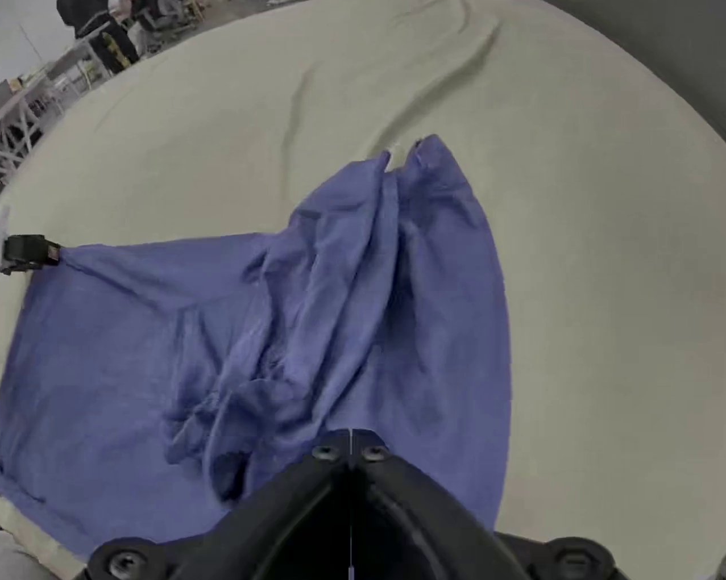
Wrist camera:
est. distance pixel (327, 145) to pixel (196, 388) (cm):
27.3
more distant: pixel (73, 232) or pixel (258, 371):
pixel (73, 232)
depth at pixel (327, 145) (cm):
32.9
farther from camera (pixel (196, 388) vs pixel (593, 201)):
pixel (593, 201)
pixel (593, 201) to pixel (525, 164) straight line (cm):
7.8
measured depth of pixel (389, 195) (cm):
25.8
Distance (pixel (389, 195), pixel (73, 232)) (cm):
47.1
